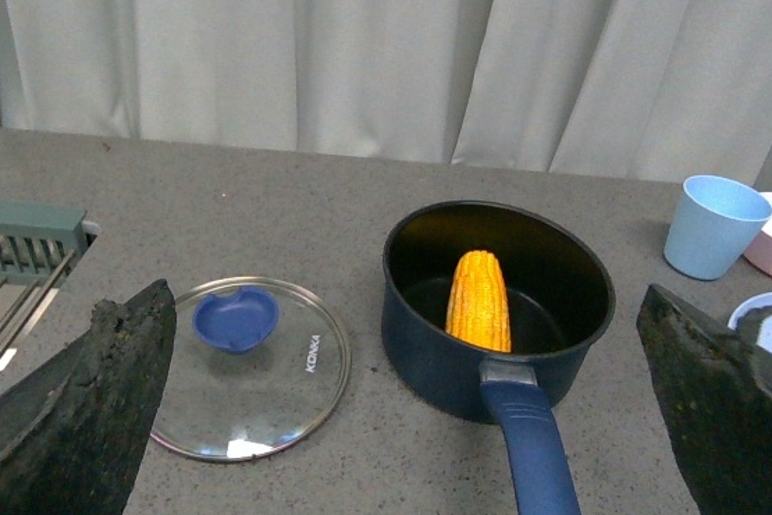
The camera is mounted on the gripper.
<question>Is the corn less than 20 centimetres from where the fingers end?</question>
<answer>No</answer>
